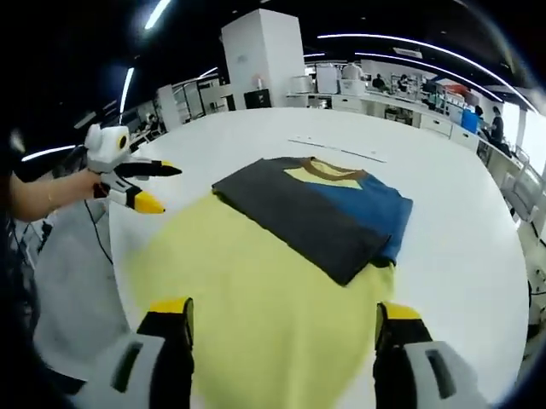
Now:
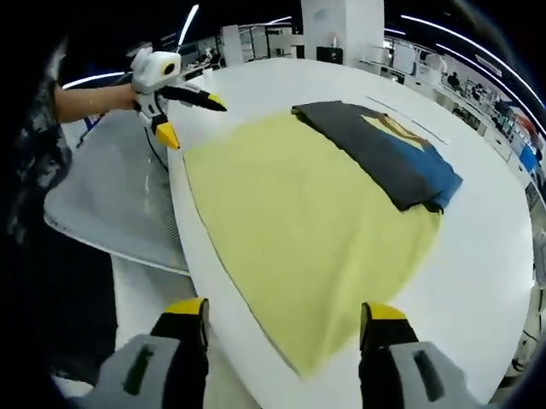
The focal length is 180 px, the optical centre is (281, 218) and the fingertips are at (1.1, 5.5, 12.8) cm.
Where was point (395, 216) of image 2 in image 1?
[338, 293]
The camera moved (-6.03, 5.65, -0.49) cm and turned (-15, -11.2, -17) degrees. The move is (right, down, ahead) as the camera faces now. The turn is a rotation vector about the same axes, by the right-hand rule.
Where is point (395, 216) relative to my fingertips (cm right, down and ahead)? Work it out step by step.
Match in image 1: (338, 293)
Lens distortion: too large to triangulate
Depth by eye ≈ 18.0 cm
Right of the camera ≈ 13.3 cm
Down from the camera ≈ -0.1 cm
From the fingertips = (right, down, depth) − fingertips = (13.3, -0.1, 18.0) − (1.1, 5.5, 12.8) = (12.2, -5.6, 5.2) cm
If I closed now, would that point be between the fingertips? no
